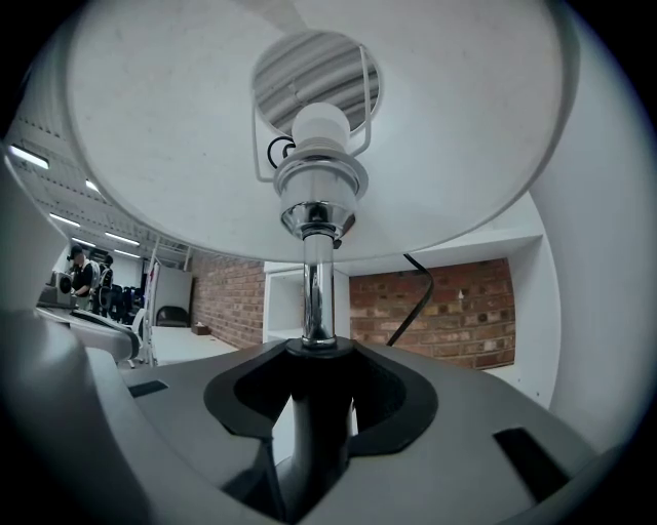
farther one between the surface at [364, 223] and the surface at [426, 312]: the surface at [426, 312]
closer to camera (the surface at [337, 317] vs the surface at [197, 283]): the surface at [337, 317]
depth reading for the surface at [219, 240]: 120 mm
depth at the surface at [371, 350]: 82 mm
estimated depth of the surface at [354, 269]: 578 mm
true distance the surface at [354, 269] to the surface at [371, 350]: 502 mm
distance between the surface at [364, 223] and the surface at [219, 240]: 132 mm
